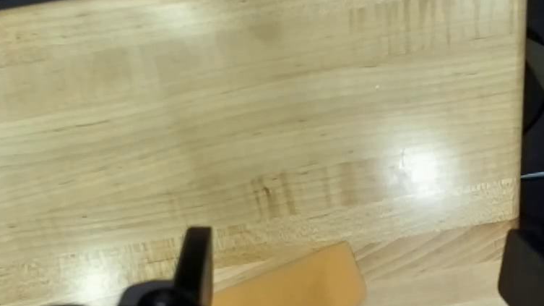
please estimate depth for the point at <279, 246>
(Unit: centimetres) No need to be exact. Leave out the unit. 31
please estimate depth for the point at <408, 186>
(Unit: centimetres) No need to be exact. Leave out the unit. 30
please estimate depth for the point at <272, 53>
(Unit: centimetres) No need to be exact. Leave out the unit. 27
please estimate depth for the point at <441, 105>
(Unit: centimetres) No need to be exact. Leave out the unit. 28
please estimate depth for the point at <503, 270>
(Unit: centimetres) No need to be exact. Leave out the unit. 16
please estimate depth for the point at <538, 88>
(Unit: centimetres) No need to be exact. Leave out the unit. 79
